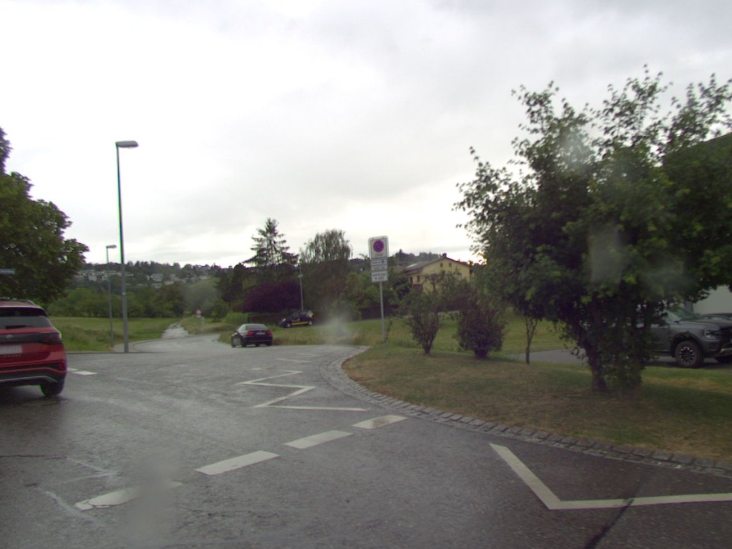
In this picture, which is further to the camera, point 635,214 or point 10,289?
point 10,289

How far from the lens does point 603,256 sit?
648cm

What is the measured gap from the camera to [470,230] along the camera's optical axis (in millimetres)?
8021

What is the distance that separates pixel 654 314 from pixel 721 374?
1024cm

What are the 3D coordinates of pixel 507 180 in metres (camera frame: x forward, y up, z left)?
(6.65, 1.09, -1.68)

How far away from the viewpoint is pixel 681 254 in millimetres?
5773

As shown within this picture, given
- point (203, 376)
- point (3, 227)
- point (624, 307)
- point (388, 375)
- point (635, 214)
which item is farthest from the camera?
point (3, 227)

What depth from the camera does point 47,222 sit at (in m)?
26.4

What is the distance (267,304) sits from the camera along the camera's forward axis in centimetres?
6867

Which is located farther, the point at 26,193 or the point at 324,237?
the point at 324,237

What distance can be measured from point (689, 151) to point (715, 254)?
1111 millimetres

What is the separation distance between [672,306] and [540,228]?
1735mm

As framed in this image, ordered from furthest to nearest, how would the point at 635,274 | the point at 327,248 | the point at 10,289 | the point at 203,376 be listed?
the point at 327,248
the point at 10,289
the point at 203,376
the point at 635,274

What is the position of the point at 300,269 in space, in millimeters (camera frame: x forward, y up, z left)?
(75380, 592, 8626)

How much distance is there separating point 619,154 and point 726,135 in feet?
3.51

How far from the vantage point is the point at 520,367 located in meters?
10.3

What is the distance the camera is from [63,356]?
8177mm

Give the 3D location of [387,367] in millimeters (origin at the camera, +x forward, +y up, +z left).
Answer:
(11176, -1821, -439)

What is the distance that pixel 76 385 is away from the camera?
328 inches

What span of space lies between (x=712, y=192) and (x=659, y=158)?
0.67 meters

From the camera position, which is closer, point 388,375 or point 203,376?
point 388,375

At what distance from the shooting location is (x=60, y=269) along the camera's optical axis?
1015 inches

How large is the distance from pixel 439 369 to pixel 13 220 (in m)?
21.3
